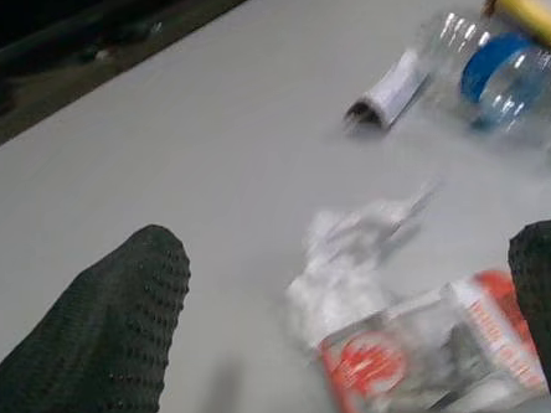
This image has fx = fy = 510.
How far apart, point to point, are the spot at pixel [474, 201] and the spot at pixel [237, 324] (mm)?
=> Approximately 137 mm.
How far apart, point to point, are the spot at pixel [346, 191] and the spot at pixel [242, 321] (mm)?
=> Approximately 104 mm.
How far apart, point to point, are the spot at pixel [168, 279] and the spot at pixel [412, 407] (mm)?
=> Approximately 117 mm.
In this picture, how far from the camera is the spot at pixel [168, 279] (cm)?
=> Approximately 9.2 cm.
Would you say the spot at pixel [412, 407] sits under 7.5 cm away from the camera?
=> Nope.
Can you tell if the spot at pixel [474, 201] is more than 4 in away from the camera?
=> Yep.
